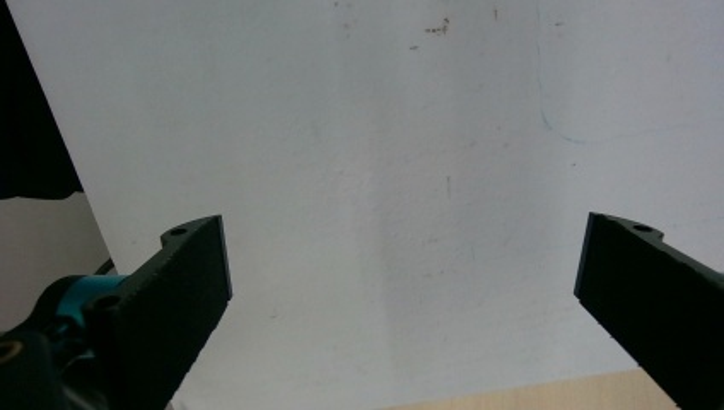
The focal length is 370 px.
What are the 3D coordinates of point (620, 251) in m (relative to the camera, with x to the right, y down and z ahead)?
(0.058, 0.011, 0.083)

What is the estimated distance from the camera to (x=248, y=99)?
0.747 feet

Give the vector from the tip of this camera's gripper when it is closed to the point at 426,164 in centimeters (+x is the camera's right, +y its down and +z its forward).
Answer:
(3.3, -3.2, 13.1)

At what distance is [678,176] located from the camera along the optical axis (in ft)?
0.82

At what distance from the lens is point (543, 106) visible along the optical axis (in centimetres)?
23.4

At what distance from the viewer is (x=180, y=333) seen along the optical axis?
78 mm

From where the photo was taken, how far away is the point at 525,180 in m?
0.25

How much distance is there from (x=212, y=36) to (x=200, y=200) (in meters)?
0.10

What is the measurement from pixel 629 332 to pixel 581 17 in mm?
209

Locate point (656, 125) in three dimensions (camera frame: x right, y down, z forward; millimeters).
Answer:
(192, -51, 240)

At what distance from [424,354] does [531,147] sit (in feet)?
0.56

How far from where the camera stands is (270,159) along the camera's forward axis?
0.24m

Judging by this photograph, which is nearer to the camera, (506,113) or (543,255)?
(506,113)

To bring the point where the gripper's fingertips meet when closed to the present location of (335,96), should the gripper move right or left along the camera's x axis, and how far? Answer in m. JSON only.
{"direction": "left", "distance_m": 0.025}

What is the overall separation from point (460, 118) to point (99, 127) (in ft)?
0.74

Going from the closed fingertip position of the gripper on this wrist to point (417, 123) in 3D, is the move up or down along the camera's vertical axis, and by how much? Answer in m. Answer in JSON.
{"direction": "up", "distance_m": 0.058}

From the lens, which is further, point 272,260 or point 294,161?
point 272,260

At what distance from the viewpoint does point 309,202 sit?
24.8 centimetres

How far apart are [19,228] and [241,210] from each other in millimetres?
882

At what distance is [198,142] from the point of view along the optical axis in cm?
23.5

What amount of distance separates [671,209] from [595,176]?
0.210 ft

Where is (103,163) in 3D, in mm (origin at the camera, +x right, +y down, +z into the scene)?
(-166, -27, 237)

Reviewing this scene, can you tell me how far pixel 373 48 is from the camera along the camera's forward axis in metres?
0.22

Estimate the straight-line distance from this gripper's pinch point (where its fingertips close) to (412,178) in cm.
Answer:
13.8

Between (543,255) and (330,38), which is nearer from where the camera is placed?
(330,38)
